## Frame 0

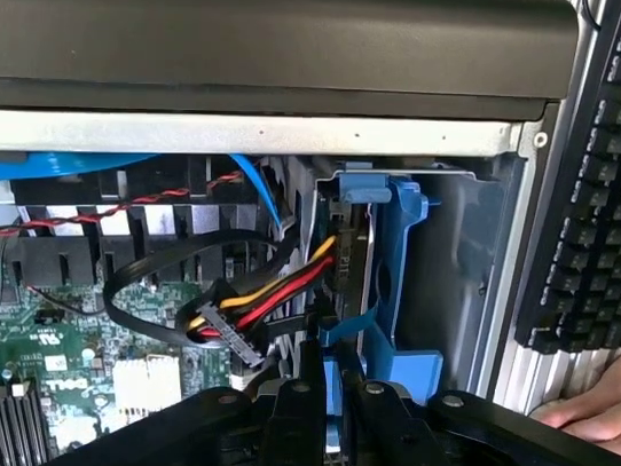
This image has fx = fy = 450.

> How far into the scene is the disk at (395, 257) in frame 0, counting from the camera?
19.8 centimeters
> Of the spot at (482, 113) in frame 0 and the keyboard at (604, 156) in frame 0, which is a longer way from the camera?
the keyboard at (604, 156) in frame 0
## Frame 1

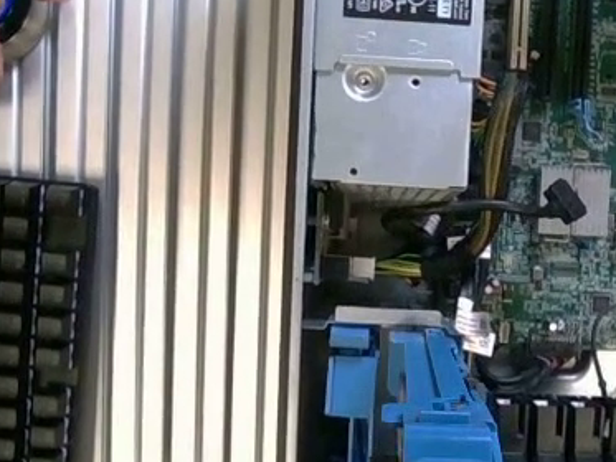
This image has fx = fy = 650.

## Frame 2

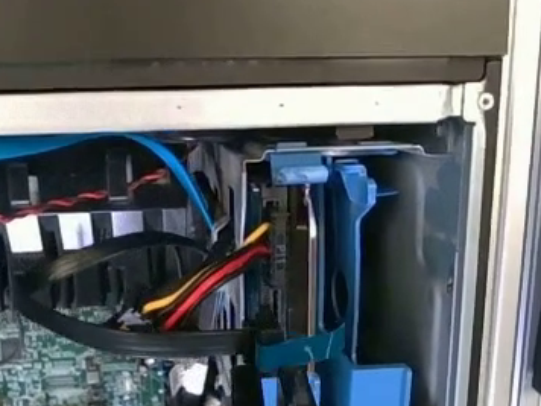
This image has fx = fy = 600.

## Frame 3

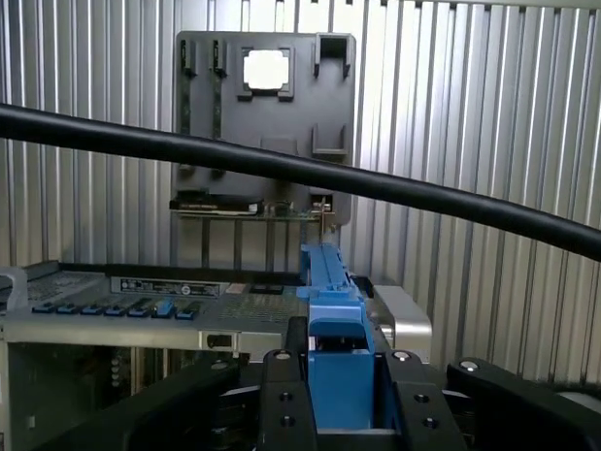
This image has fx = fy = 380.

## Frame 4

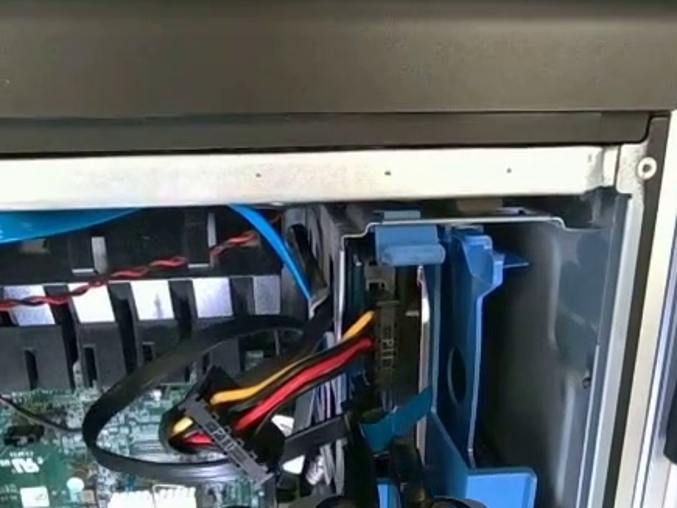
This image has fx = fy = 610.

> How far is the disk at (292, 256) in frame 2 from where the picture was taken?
19.2 centimeters
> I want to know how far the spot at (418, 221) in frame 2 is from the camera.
22.9 centimeters
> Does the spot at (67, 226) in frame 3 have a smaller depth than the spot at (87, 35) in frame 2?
no
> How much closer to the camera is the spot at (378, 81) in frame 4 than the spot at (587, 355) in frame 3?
33.6 centimeters
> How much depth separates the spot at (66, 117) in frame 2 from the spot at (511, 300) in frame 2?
23.8 centimeters
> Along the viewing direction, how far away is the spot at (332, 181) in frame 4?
13.4 centimeters
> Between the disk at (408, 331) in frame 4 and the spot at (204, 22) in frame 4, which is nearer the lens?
the spot at (204, 22) in frame 4
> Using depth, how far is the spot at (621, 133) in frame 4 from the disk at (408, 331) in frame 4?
7.0 centimeters
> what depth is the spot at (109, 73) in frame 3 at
44.3 centimeters
